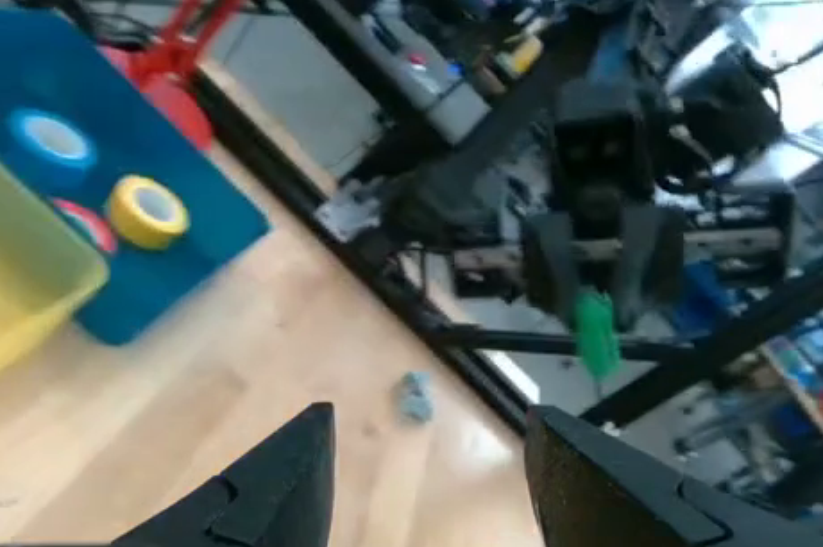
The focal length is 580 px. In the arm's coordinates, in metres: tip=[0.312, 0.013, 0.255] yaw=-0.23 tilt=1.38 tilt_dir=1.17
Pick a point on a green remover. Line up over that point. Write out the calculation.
Green remover: at (594, 333)
Going straight down, the gripper lands: below the image
Gap right in the image ≈ 0.116 m
Gap up in the image ≈ 0.132 m
Image right, in the arm's axes = (cos(yaw), sin(yaw)) = (cos(-0.23), sin(-0.23)) = (0.974, -0.228)
Image up, in the arm's axes = (-sin(yaw), cos(yaw)) = (0.228, 0.974)
Move = gap right × image right + gap up × image up = 0.116 × (0.974, -0.228) + 0.132 × (0.228, 0.974) = (0.143, 0.102) m
Goal = tip + move = (0.312, 0.013) + (0.143, 0.102) = (0.455, 0.115) m
Distance to move = √(0.143² + 0.102²) = 0.176 m
Lined up to begin with (within 0.02 m)? 0.176 ≥ 0.02, so no
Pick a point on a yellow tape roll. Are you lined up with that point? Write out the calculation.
Yellow tape roll: at (147, 210)
Going straight down, the gripper lands: below the image
Gap right in the image ≈ -0.067 m
Gap up in the image ≈ 0.360 m
Image right, in the arm's axes = (cos(yaw), sin(yaw)) = (cos(-0.23), sin(-0.23)) = (0.974, -0.228)
Image up, in the arm's axes = (-sin(yaw), cos(yaw)) = (0.228, 0.974)
Move = gap right × image right + gap up × image up = -0.067 × (0.974, -0.228) + 0.360 × (0.228, 0.974) = (0.017, 0.366) m
Goal = tip + move = (0.312, 0.013) + (0.017, 0.366) = (0.329, 0.379) m
Distance to move = √(0.017² + 0.366²) = 0.366 m
Lined up (within 0.02 m)? 0.366 ≥ 0.02, so no
